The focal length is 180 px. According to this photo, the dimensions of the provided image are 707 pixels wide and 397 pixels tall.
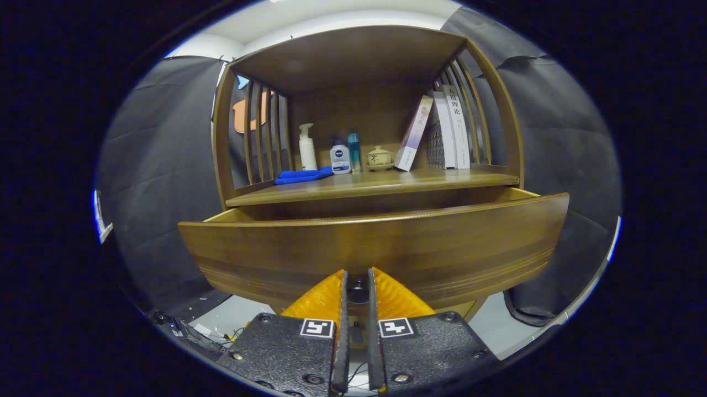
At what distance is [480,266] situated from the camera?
0.14 meters

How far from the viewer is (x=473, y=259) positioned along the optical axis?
13.9 cm

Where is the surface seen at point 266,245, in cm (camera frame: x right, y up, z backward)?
(-8.6, -4.7, -14.6)

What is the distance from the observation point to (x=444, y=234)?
13.3 centimetres

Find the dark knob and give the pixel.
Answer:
(358, 291)

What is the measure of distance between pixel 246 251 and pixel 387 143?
1.748 feet

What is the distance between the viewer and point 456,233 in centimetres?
13.3

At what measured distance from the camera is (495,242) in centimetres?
13.3

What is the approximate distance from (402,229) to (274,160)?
1.568ft

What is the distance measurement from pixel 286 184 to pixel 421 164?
1.399 ft

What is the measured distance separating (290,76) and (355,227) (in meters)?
0.53

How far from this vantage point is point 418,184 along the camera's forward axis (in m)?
0.24

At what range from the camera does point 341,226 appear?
13.6cm

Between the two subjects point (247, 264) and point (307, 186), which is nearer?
point (247, 264)

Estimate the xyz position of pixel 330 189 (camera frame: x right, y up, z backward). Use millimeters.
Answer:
(-42, 20, -260)

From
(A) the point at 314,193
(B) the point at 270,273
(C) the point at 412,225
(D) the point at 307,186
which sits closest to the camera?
(C) the point at 412,225

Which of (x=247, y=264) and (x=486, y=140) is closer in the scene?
(x=247, y=264)

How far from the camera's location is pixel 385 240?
13.7 cm
